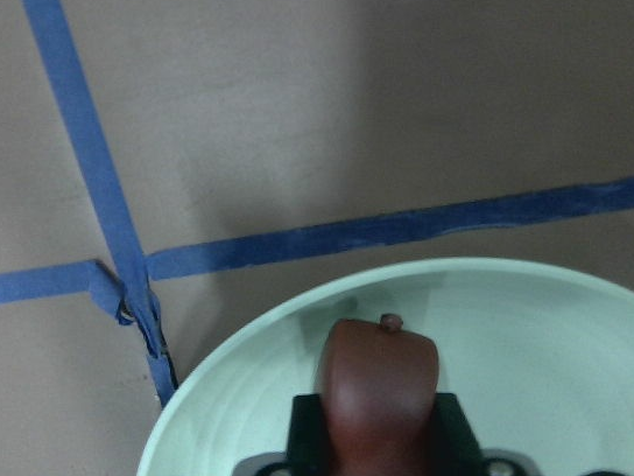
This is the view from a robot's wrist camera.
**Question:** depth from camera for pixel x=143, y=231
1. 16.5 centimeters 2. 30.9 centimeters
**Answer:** 1.

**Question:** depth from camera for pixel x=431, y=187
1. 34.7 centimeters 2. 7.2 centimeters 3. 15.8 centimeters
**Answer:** 3.

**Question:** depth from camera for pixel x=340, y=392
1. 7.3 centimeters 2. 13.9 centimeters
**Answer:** 2.

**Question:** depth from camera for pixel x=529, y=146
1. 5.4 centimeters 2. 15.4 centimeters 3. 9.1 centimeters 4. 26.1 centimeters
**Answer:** 2.

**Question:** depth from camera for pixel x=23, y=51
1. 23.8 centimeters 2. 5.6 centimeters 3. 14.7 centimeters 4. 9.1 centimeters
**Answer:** 3.

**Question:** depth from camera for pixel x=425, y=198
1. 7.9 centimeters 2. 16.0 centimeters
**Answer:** 2.

